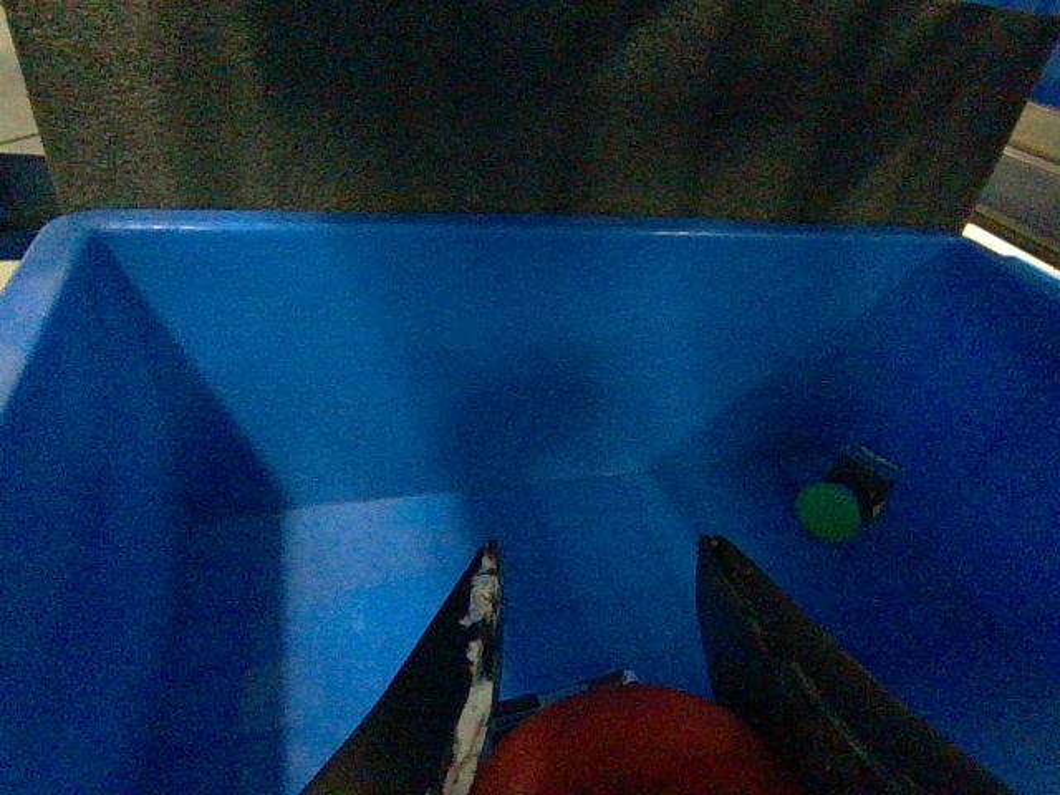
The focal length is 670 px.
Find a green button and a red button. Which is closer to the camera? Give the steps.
Green button: pixel (828, 509), depth ≈ 40.2 cm
Red button: pixel (621, 747), depth ≈ 6.9 cm
Depths: 6.9 < 40.2
Closer: red button
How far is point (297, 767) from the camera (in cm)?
26.8
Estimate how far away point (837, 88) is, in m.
0.336
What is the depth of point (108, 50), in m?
0.244
